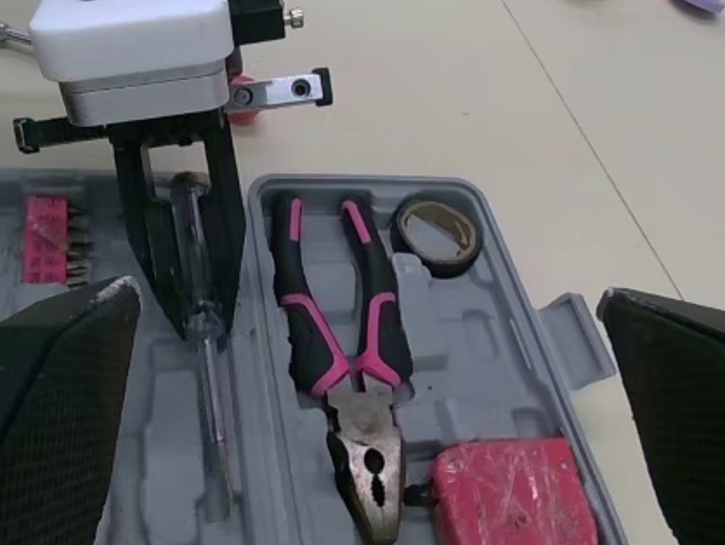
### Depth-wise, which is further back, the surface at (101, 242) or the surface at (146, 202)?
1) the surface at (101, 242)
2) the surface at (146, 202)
1) the surface at (101, 242)

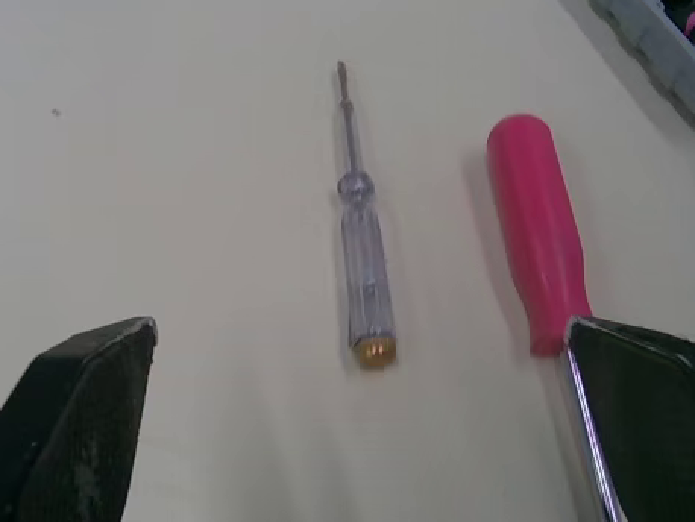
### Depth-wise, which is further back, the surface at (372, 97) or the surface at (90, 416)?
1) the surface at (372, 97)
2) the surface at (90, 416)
1) the surface at (372, 97)

